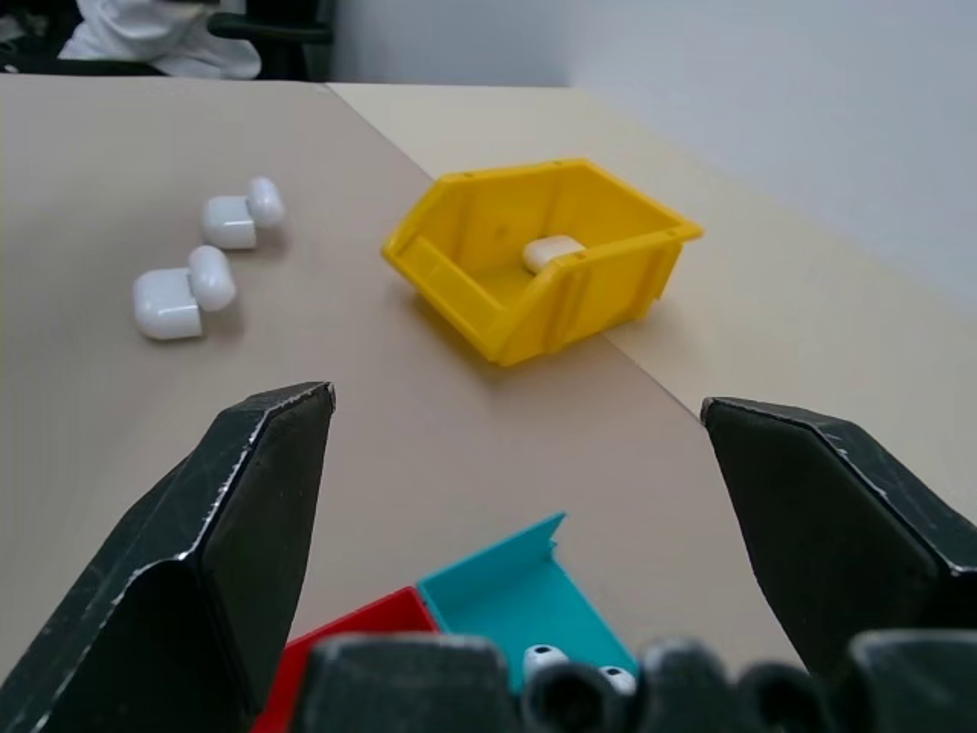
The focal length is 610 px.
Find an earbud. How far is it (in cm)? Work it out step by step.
Pixel: (232, 217)
Opposite edges: (204, 235), (281, 201)
Apparent size = sqrt((281 - 204)^2 + (235 - 201)^2) = 84 px
Actual size: about 5.4 cm
Depth = focal length * actual size / apparent size = 610 * 5.4 / 84 = 39.2 cm
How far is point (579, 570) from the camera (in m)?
0.259
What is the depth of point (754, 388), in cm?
39.2
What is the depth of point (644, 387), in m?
0.372
